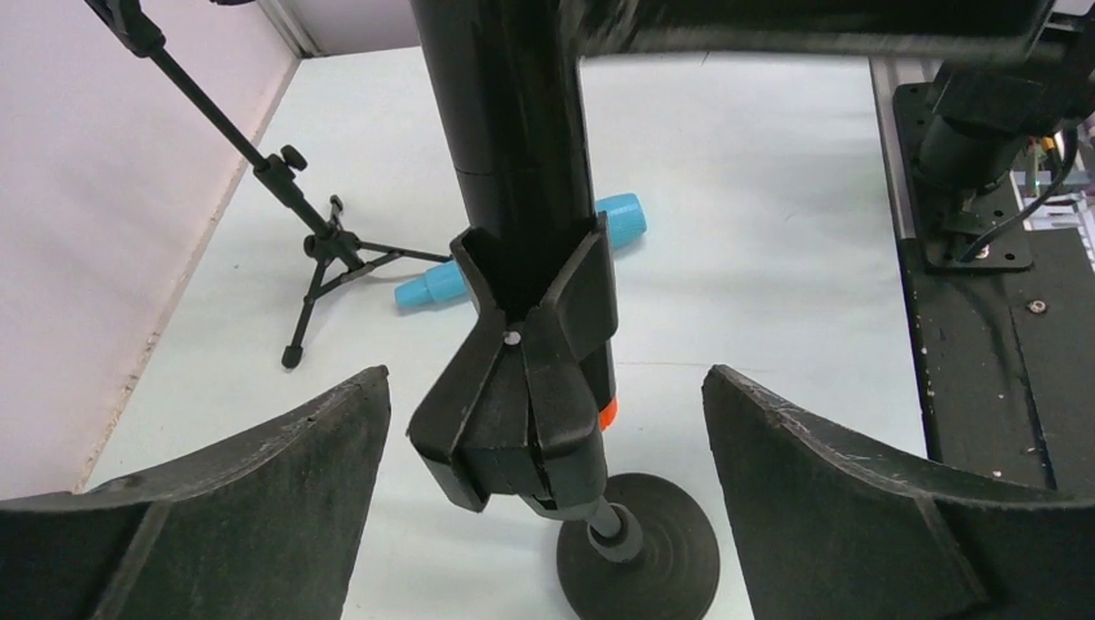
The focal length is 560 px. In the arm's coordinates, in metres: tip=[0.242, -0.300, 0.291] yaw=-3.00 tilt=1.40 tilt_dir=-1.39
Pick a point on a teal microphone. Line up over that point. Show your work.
Teal microphone: at (439, 287)
Going straight down, the gripper lands at: (545, 381)
Gap right in the picture ≈ -0.164 m
Gap up in the picture ≈ 0.210 m
Picture right, in the arm's axes = (cos(yaw), sin(yaw)) = (cos(-3.00), sin(-3.00)) = (-0.990, -0.141)
Picture up, in the arm's axes = (-sin(yaw), cos(yaw)) = (0.141, -0.990)
Move = gap right × picture right + gap up × picture up = -0.164 × (-0.990, -0.141) + 0.210 × (0.141, -0.990) = (0.192, -0.185) m
Goal = tip + move = (0.242, -0.300) + (0.192, -0.185) = (0.434, -0.485) m
Length of the move = √(0.192² + (-0.185)²) = 0.267 m
Lined up before moving (within 0.02 m)? 0.267 ≥ 0.02, so no
